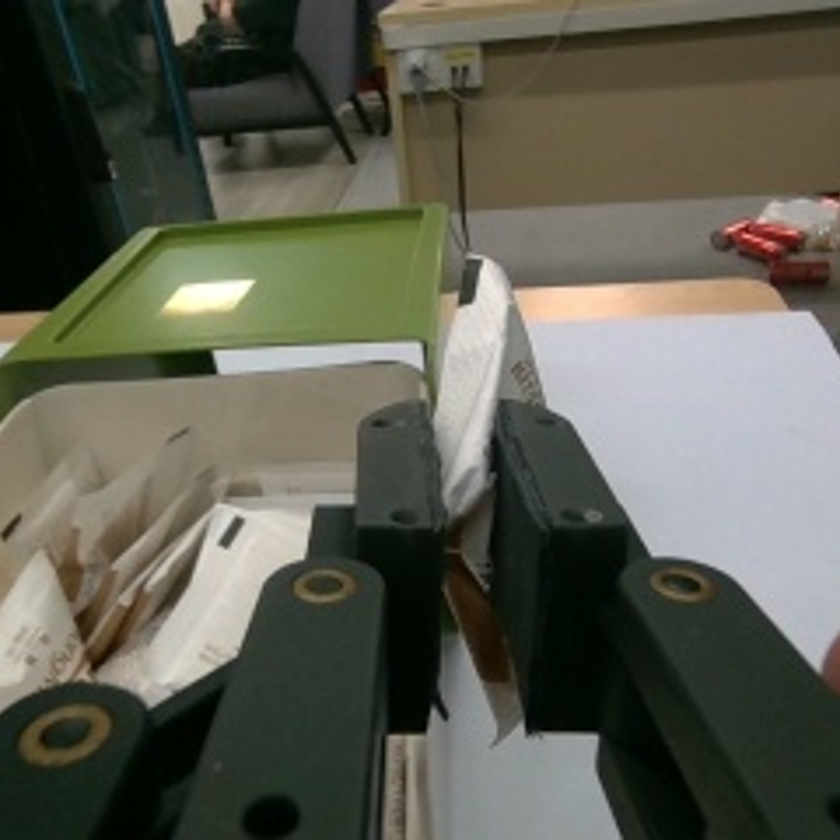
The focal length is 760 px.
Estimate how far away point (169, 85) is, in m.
2.04
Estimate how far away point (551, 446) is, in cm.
9.2
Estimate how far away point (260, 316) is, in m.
0.25
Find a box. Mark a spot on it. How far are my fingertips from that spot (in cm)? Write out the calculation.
Where the fingertips would meet: at (457, 464), depth: about 11.2 cm
Box: at (211, 288), depth: about 27.5 cm
Ahead = object depth - fingertip depth = 27.5 - 11.2 = 16.3 cm
Right of the fingertips: about -7.6 cm
Down from the fingertips: about -5.4 cm
Distance = sqrt(ahead^2 + right^2 + down^2) = sqrt(16.3^2 + (-7.6)^2 + (-5.4)^2) = 18.8 cm
